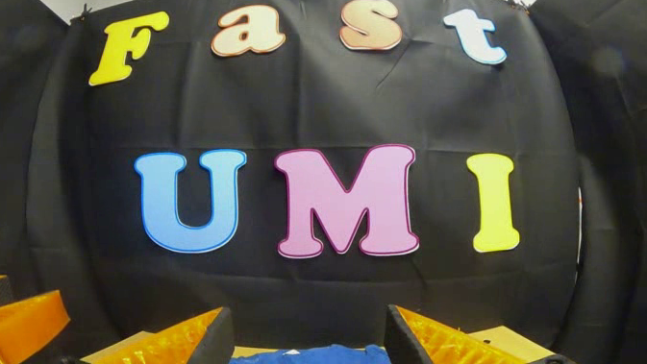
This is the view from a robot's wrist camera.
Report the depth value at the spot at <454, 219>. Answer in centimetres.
75.7
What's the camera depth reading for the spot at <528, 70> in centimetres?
83.4
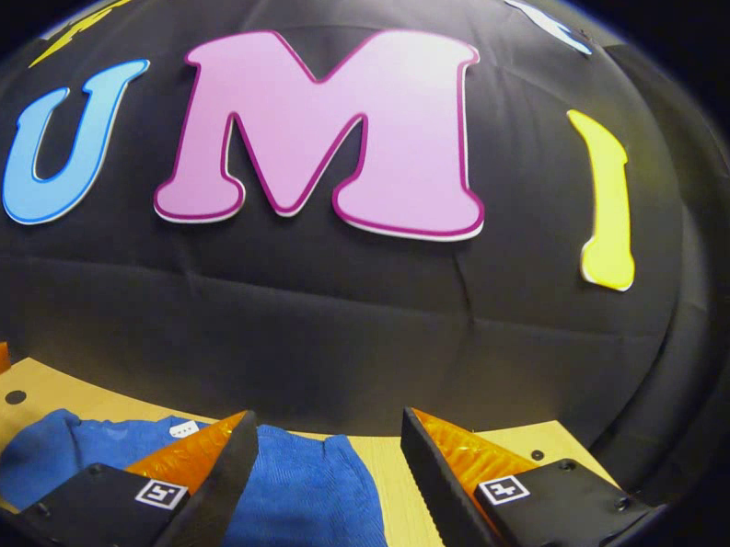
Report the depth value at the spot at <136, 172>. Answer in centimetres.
24.9
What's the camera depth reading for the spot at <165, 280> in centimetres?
28.4
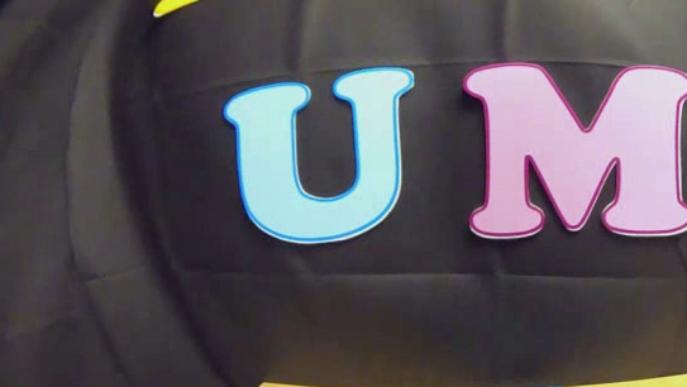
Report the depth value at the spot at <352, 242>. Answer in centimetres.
67.0
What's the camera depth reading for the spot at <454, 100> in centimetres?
60.1
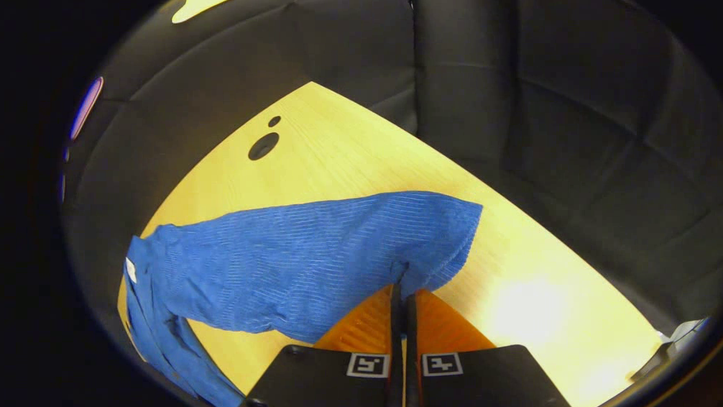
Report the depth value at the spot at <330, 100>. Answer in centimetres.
31.1
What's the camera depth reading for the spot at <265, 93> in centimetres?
37.5
